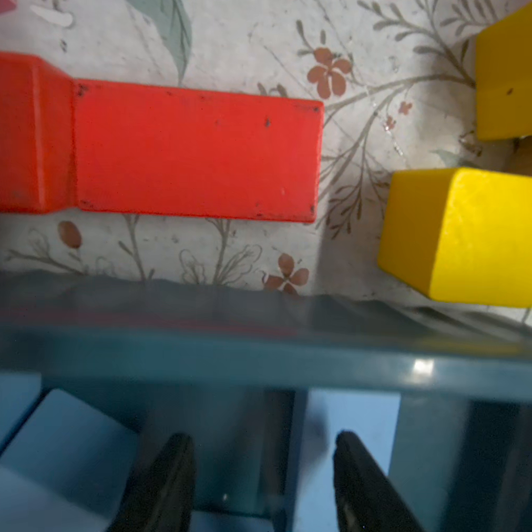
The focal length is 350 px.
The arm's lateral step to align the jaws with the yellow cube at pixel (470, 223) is 4.3 cm to the right.
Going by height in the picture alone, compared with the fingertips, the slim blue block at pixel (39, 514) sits lower.
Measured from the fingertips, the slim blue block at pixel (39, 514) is 5.5 cm away.
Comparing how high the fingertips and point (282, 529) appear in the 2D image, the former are higher.
